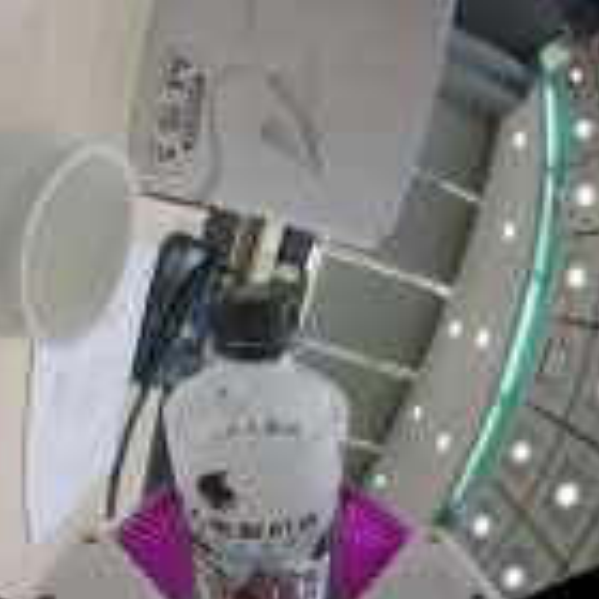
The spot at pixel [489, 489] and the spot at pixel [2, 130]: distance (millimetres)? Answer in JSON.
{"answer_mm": 3620}
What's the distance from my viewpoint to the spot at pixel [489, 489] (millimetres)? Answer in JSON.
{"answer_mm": 2692}
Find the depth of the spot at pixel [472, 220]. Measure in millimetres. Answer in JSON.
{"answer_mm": 5074}
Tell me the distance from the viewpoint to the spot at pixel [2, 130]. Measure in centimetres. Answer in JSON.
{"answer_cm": 10.3}
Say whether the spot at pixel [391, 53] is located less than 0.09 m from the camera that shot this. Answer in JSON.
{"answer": false}
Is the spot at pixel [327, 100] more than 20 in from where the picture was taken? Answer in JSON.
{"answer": false}
